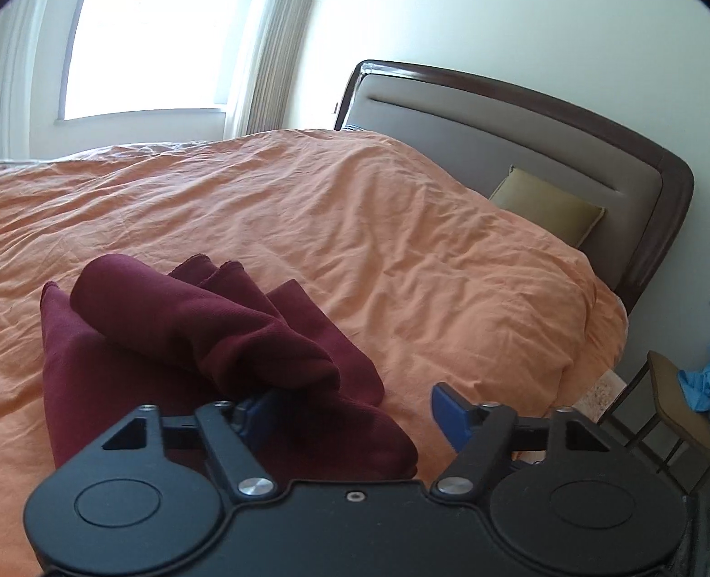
Locate the dark-framed padded headboard with one point. It may not be in the frame, in which case answer 'n/a'.
(533, 144)
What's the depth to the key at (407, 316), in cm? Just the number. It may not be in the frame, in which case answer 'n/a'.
n/a
Please tell me the depth of the surface at (113, 92) as seen from the camera. Report lengths in cm. Just the number.
203.0
Which of these is closer to the viewer: the surface at (321, 327) or the surface at (262, 39)?
surface at (321, 327)
what is distance of the orange duvet at (397, 249) to the camera
Report lengths in cm. Just the number. It may not be in the frame, in which case answer 'n/a'.
51.2
distance from camera to the dark maroon garment at (194, 329), in cm? Just the number. It may not be in the frame, in which case answer 'n/a'.
14.1
